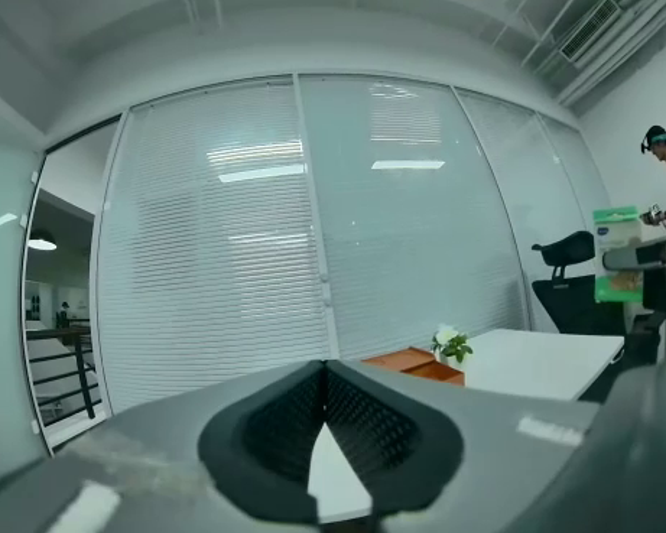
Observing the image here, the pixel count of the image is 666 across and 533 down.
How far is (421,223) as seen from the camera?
0.951m

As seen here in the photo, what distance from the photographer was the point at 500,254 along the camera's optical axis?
39.72 inches

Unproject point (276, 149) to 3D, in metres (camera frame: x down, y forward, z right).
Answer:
(-0.544, 0.903, -0.257)

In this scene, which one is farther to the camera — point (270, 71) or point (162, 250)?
point (270, 71)

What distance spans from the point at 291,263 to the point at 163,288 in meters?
0.551

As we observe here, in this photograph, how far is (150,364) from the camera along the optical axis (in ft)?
2.314

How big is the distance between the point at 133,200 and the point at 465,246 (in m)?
1.622

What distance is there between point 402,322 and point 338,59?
154.0cm

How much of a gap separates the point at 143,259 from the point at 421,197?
1.296 m

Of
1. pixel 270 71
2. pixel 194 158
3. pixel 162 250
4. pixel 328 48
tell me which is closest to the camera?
pixel 162 250

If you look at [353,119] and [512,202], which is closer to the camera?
[353,119]

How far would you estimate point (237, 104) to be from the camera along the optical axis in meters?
0.909

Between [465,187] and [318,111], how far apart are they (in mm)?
864

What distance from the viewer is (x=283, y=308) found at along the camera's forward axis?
2.697 ft

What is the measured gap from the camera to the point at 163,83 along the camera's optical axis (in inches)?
32.83

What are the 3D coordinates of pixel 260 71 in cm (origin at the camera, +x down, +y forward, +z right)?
(-112.5, 93.1, -39.9)

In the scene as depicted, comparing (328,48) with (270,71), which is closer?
(270,71)

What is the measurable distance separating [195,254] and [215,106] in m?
0.829

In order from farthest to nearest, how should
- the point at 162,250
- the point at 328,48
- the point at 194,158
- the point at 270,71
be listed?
the point at 328,48 > the point at 270,71 > the point at 194,158 > the point at 162,250

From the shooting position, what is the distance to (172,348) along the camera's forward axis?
2.401 feet

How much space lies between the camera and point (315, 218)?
87.5cm

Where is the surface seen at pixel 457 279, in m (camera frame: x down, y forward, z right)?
(0.067, 0.948, 0.572)

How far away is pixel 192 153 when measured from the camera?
2.765 ft
